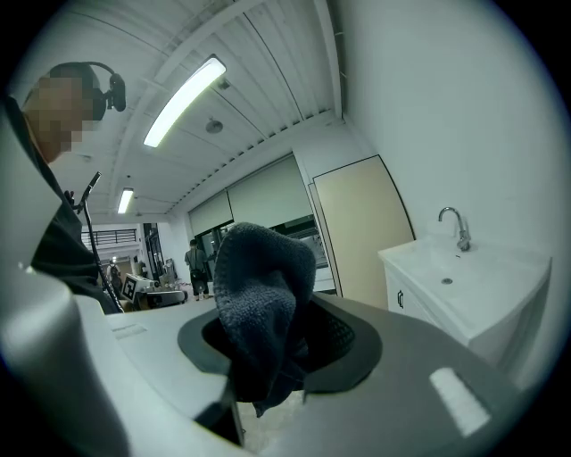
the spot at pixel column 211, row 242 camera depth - 362 centimeters
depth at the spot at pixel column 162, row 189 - 257 centimeters
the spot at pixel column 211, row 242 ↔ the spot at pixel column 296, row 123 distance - 368 centimeters
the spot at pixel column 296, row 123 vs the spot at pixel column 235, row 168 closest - The spot at pixel column 296, row 123
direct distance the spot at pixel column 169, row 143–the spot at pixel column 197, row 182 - 153 centimeters
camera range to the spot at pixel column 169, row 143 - 153 centimeters
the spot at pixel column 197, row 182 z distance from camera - 300 centimeters
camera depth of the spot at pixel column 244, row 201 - 291 centimeters
